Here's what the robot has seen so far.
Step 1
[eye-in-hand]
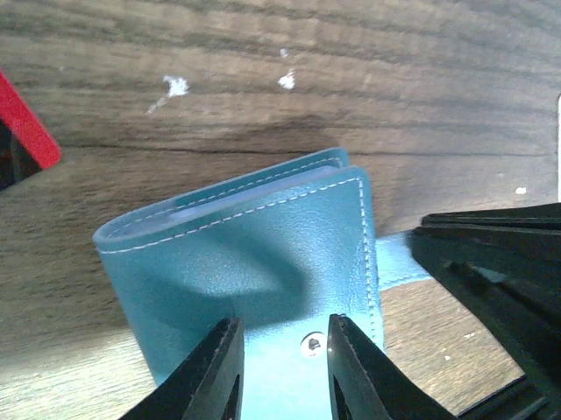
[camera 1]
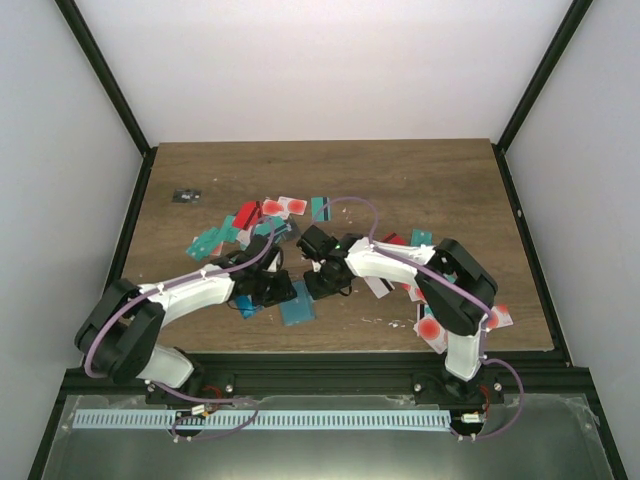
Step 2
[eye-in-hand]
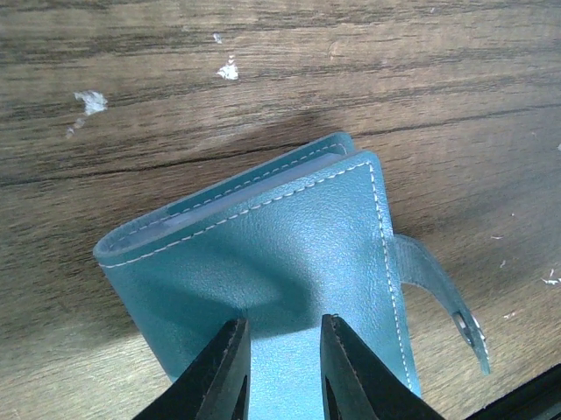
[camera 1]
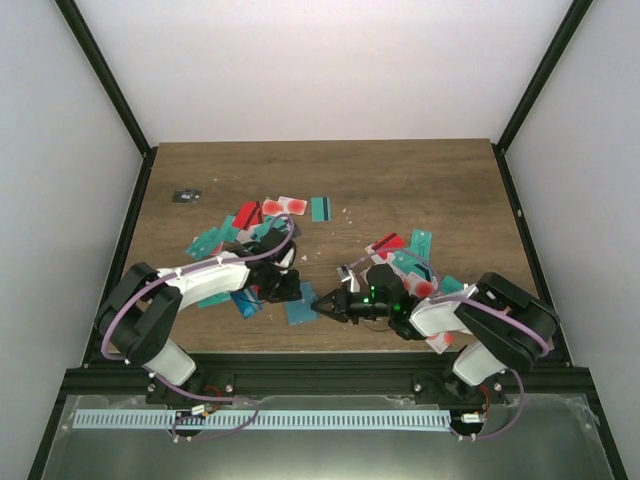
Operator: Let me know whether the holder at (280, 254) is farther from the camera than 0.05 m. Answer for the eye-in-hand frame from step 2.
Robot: yes
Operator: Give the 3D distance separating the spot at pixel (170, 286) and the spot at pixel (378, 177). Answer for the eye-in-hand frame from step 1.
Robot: Roughly 0.087 m.
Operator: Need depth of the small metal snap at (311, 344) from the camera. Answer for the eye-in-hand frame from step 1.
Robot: That's 0.107 m.
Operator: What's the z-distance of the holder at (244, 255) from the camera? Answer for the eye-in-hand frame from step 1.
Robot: That's 0.089 m.
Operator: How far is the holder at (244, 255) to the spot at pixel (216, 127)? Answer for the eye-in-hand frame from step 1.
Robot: Around 0.037 m, point to point.
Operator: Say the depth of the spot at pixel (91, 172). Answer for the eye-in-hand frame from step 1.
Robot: 0.085 m, roughly.
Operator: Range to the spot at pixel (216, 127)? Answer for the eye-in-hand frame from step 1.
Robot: The spot at pixel (216, 127) sits about 0.097 m away.
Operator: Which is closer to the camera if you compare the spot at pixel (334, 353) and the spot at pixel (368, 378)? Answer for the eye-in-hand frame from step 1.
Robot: the spot at pixel (368, 378)
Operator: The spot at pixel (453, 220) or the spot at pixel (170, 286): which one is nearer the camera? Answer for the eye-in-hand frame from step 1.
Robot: The spot at pixel (170, 286) sits closer.
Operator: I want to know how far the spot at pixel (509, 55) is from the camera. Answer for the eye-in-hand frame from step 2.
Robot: Close to 0.125 m.
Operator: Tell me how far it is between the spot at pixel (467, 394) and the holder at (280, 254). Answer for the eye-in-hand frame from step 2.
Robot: About 0.175 m.
